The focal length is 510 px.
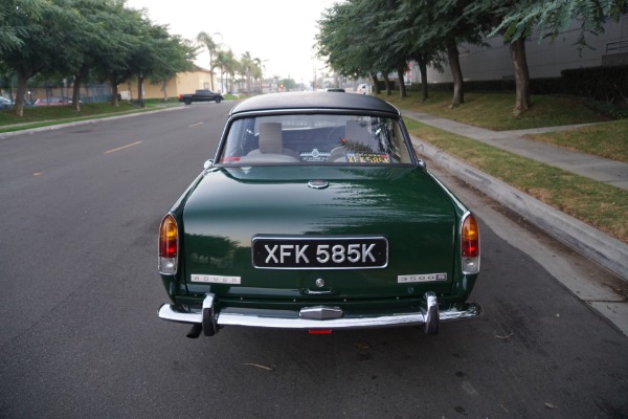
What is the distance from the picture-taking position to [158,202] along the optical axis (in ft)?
24.6

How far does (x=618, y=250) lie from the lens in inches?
189

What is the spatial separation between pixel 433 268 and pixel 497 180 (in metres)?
5.75

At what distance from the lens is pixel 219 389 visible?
9.63ft

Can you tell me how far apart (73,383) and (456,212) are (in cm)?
247

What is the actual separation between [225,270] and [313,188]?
76cm

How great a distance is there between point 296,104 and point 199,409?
2518 millimetres

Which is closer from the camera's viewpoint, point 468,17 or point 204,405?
point 204,405

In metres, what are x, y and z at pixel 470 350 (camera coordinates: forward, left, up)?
(3.35, -1.03, -0.93)

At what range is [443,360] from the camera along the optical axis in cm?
323

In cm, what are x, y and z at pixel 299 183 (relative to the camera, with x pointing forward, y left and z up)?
(330, 9, 17)

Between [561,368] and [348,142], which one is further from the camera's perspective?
[348,142]

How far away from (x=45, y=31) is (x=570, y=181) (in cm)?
2816

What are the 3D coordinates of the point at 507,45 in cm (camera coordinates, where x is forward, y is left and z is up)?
(2884, -1093, 927)

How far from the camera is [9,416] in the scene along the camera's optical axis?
8.80 ft

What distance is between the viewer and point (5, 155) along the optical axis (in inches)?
539

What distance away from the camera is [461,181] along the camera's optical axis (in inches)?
357

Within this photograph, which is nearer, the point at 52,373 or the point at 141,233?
the point at 52,373

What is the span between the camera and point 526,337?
3.52m

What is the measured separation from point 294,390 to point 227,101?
230 feet

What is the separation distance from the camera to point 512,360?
3219 millimetres

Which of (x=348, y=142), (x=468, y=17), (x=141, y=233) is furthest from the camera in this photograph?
(x=468, y=17)

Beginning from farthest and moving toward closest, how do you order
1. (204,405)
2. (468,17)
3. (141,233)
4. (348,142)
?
(468,17)
(141,233)
(348,142)
(204,405)
